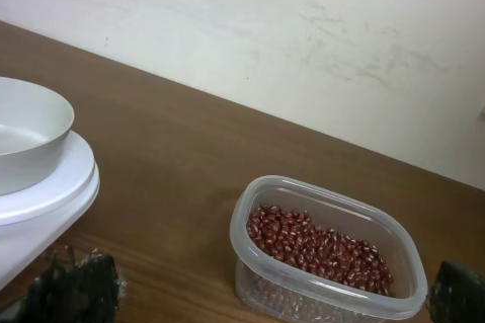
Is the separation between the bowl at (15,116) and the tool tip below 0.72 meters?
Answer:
Yes.
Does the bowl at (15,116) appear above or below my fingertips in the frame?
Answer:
Above.
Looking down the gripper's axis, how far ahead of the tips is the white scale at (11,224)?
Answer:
12.3 centimeters.
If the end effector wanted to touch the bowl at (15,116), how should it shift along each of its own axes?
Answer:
Left by 23.9 centimeters, down by 2.1 centimeters, forward by 20.6 centimeters.
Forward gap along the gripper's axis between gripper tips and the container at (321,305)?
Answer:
10.4 centimeters.
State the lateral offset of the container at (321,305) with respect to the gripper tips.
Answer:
Right by 3.1 centimeters.
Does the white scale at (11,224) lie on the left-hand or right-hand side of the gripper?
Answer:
Left.
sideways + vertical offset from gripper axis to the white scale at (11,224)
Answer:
Left by 19.8 centimeters, down by 7.6 centimeters.
